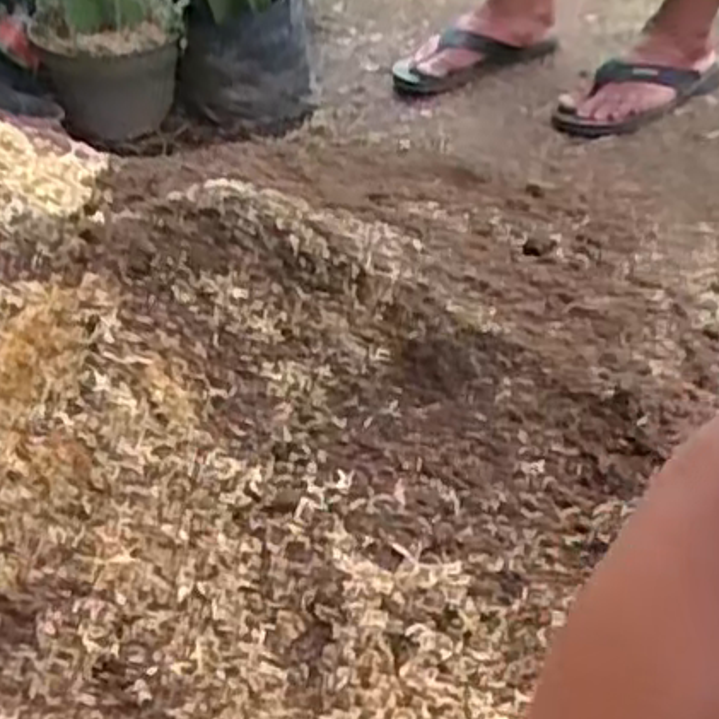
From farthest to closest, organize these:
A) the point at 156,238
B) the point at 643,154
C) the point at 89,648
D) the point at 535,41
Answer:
the point at 535,41, the point at 643,154, the point at 156,238, the point at 89,648

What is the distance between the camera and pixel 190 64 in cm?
137.7

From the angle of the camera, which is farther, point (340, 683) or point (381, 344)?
point (381, 344)

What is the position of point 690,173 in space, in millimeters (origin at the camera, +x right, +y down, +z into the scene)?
(407, -229, 1266)

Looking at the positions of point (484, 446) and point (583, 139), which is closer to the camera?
point (484, 446)

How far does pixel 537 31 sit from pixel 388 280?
1084mm

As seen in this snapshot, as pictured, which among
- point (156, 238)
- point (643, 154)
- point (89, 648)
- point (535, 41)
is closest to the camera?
point (89, 648)

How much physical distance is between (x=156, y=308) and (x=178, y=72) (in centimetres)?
78.9

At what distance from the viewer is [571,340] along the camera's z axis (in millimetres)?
780

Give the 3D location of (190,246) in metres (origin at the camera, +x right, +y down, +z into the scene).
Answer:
(-0.106, -0.071, 0.686)

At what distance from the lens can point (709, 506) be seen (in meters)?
0.304

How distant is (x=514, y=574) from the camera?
666 mm

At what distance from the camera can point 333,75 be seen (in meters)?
1.548

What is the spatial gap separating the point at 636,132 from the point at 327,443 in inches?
34.29

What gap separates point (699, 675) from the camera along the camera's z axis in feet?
0.982

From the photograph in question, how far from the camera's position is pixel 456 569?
25.75 inches

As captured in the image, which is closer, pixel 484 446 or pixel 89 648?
pixel 89 648

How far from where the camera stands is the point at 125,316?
655mm

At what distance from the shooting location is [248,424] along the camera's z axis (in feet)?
2.167

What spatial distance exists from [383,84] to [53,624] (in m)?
1.101

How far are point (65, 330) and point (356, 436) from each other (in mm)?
184

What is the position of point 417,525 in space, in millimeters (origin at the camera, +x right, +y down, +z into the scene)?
(37, 104, 659)

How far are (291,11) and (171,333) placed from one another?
2.912 ft
